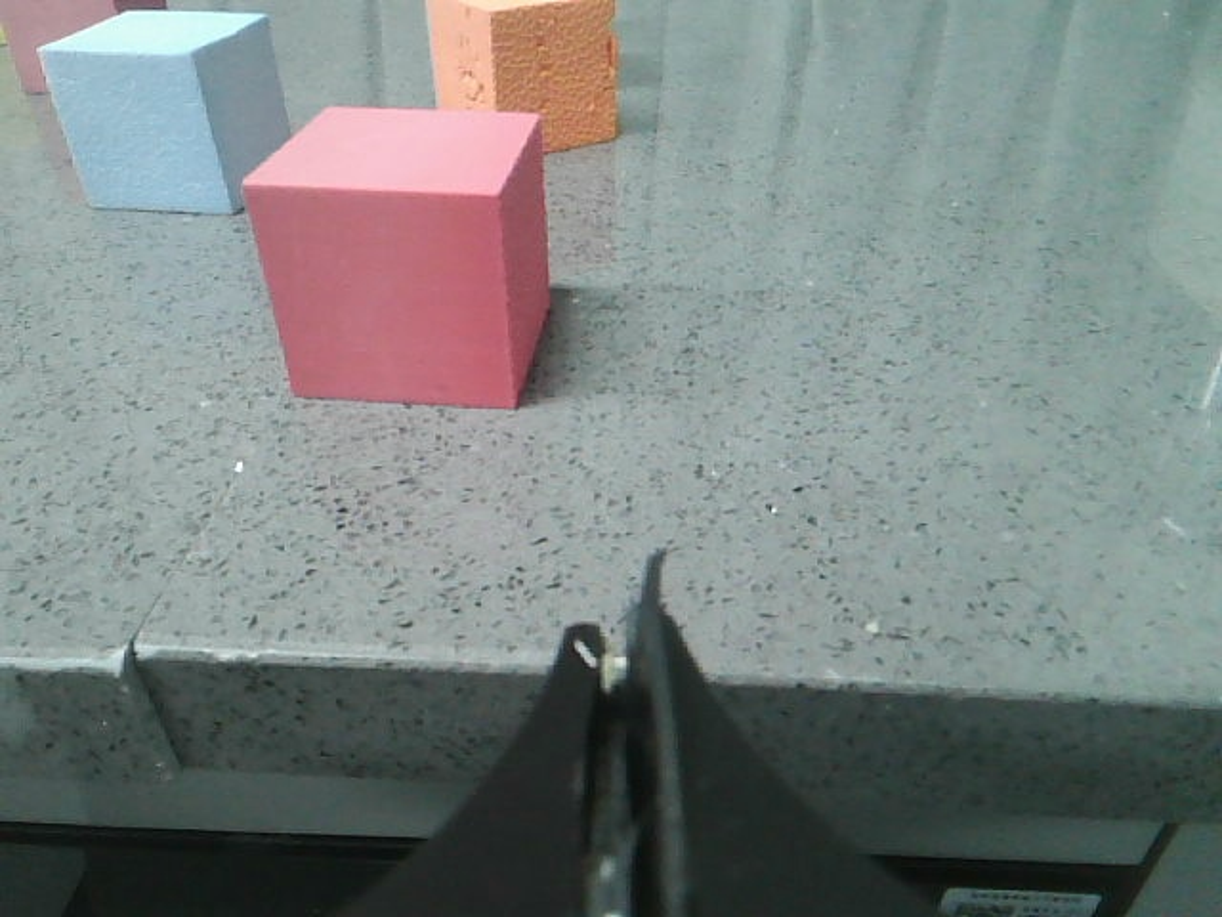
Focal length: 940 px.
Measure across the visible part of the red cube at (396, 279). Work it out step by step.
True span ~ 8.2 cm
Endpoints: (396, 109), (396, 402)
Span in pixels = 402 - 109 = 293 px
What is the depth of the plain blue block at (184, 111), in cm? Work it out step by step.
True span ~ 8.3 cm
Endpoints: (63, 136), (282, 92)
Span in pixels = sqrt((282 - 63)**2 + (136 - 92)**2) = 223 px
Distance from the camera = focal length * true span / span in pixels = 940 * 8.3 / 223 = 35.0 cm
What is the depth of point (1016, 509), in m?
0.216
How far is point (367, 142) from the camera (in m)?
0.247
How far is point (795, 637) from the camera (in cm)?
18.5
